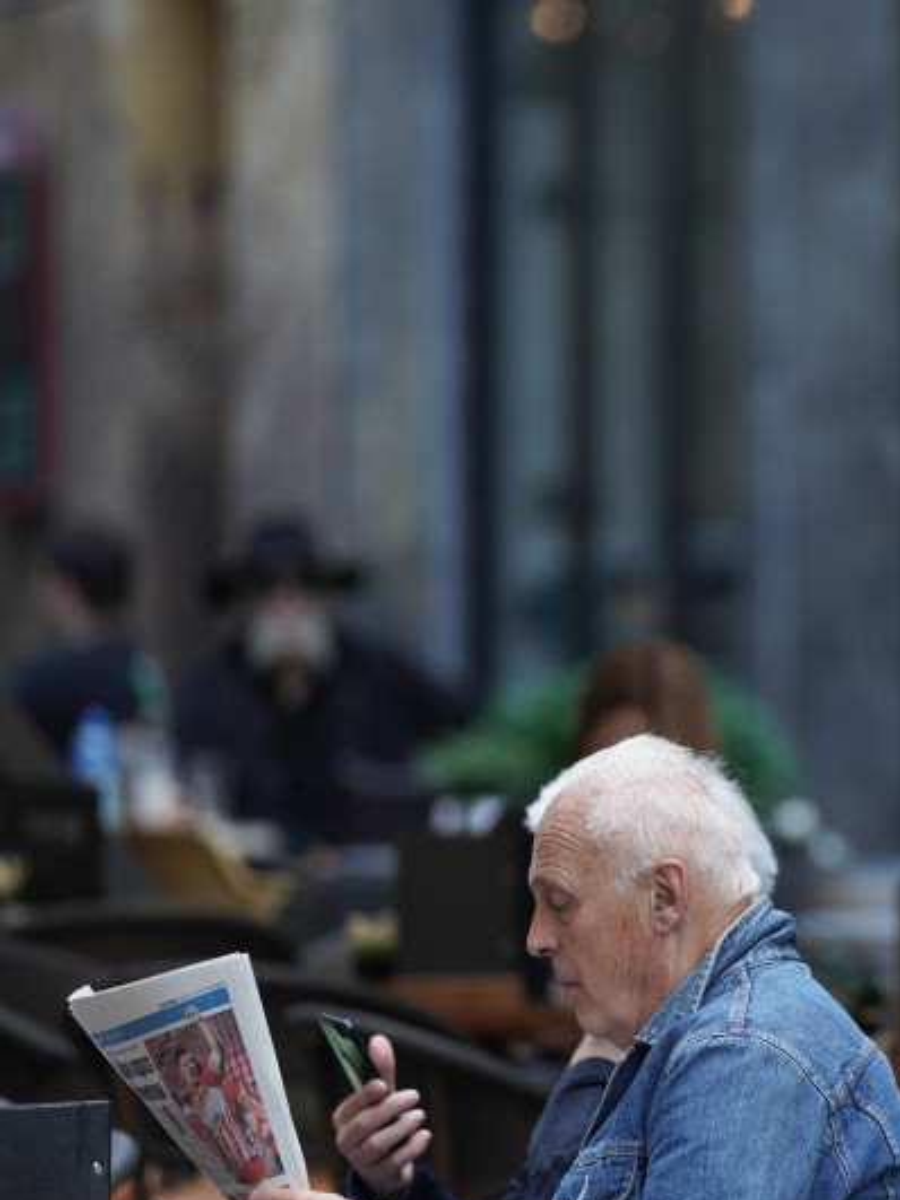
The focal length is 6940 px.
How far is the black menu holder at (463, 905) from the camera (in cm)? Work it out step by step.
Endpoints: (509, 816), (509, 973)
Actual span ≈ 29.1 cm
Span in pixels = 973 - 816 = 157 px
Depth = focal length × actual span / span in pixels = 6940 × 29.1 / 157 = 1286.3 cm
